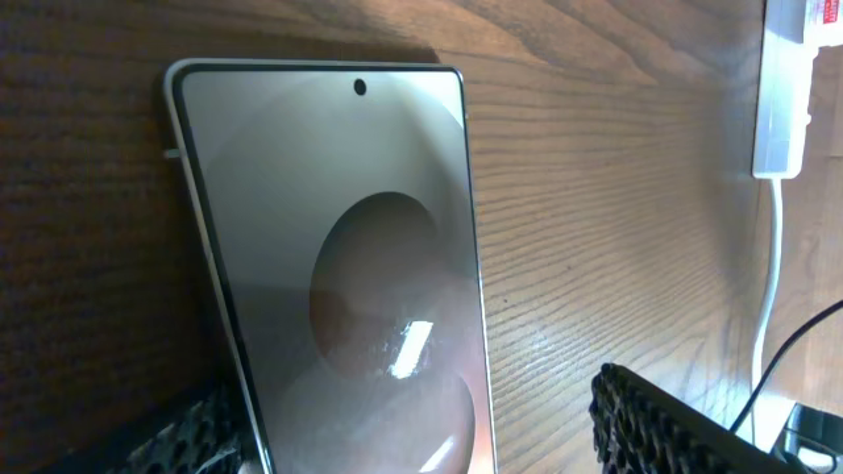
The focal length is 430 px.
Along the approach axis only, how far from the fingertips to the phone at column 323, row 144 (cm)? approximately 1.6 cm
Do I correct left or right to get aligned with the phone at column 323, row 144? left
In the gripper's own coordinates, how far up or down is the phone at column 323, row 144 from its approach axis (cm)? 5.1 cm up
